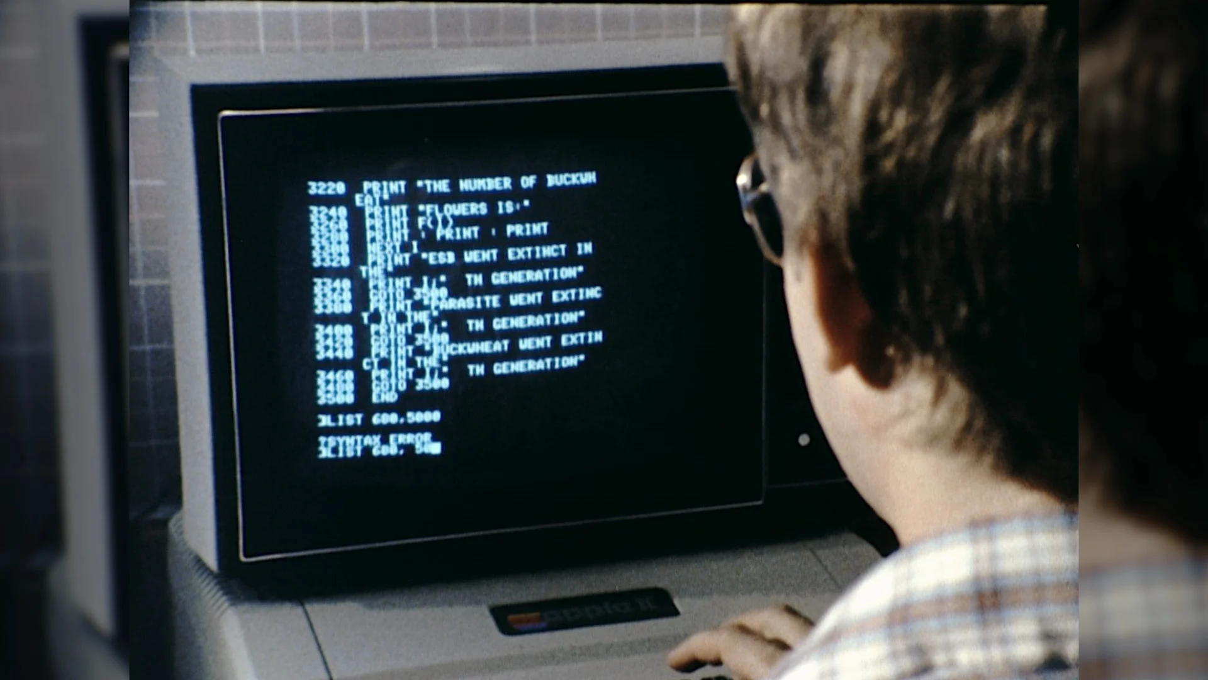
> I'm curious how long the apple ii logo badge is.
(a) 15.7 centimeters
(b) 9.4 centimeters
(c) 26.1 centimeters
(b)
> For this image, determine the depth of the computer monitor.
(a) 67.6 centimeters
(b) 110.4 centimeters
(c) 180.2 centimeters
(b)
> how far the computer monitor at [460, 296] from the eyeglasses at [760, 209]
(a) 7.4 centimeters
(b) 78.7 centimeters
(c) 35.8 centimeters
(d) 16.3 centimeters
(d)
